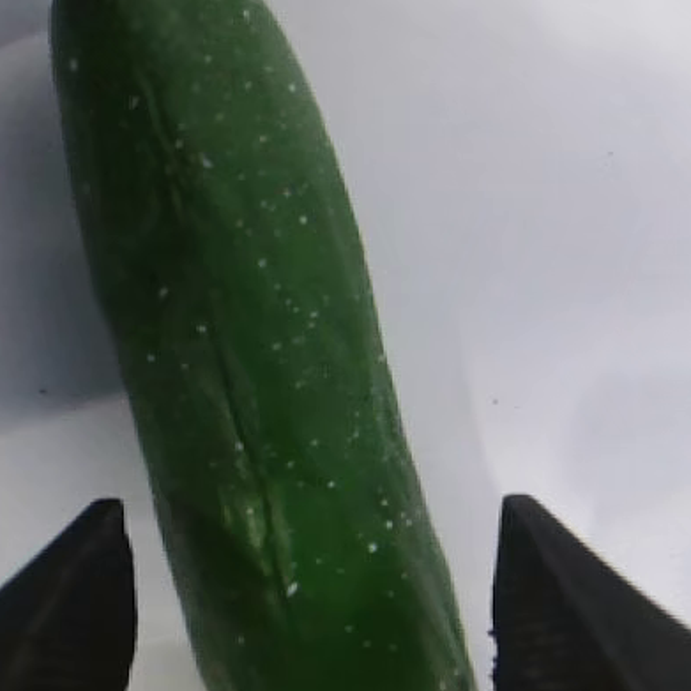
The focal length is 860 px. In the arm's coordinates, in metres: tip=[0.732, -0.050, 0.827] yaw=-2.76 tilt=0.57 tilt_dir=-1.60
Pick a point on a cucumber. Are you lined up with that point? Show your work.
Cucumber: pixel (257, 423)
Spot straight below the gripper: (312, 556)
Gap right in the picture ≈ -0.009 m
Gap up in the picture ≈ 0.019 m
Picture right, in the arm's axes = (cos(yaw), sin(yaw)) = (cos(-2.76), sin(-2.76)) = (-0.928, -0.372)
Picture up, in the arm's axes = (-sin(yaw), cos(yaw)) = (0.372, -0.928)
Move = gap right · picture right + gap up · picture up = -0.009 · (-0.928, -0.372) + 0.019 · (0.372, -0.928) = (0.015, -0.014) m
Goal = tip + move = (0.732, -0.050) + (0.015, -0.014) = (0.747, -0.064) m
Distance to move = √(0.015² + (-0.014)²) = 0.021 m
Lined up (within 0.02 m)? 0.021 ≥ 0.02, so no
